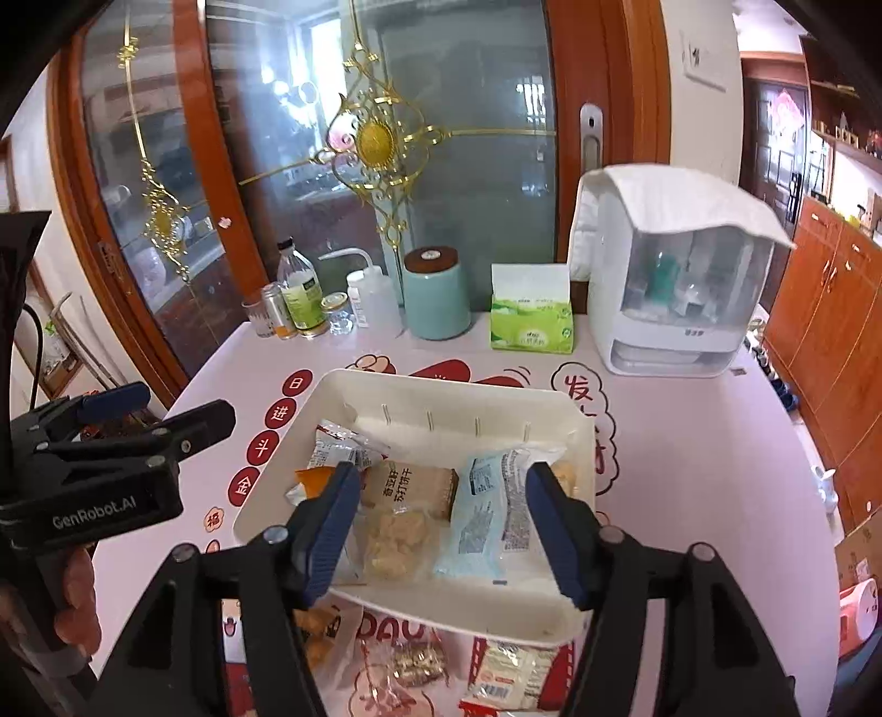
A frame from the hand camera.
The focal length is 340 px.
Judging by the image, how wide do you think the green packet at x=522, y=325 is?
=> 3.0 inches
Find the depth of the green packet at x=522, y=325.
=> 19.3 inches
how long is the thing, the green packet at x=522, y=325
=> 5.0 inches
